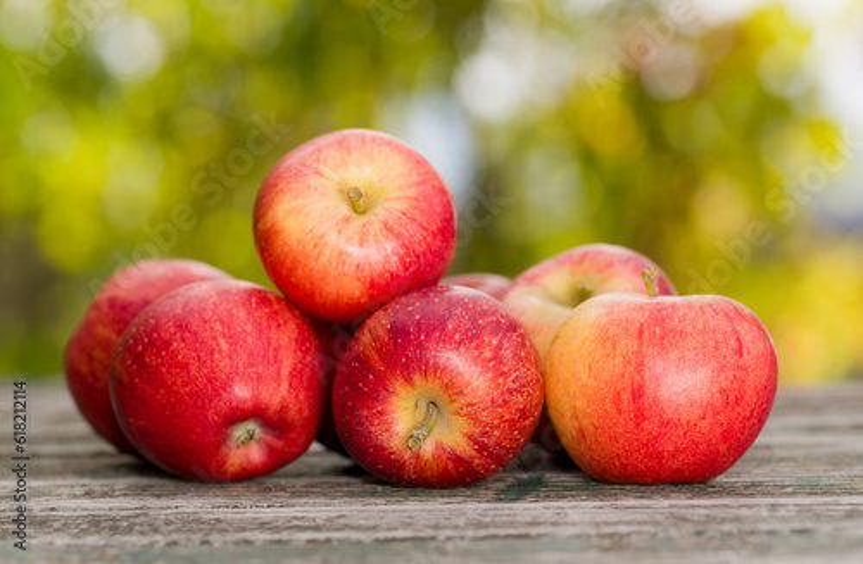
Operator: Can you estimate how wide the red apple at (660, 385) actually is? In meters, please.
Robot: around 0.074 m
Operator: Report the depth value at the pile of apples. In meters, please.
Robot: around 0.430 m
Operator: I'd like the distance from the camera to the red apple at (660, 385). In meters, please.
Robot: around 0.431 m
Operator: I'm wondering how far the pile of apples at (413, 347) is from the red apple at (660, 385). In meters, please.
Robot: around 0.080 m
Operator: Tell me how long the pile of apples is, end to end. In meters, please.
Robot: around 0.232 m
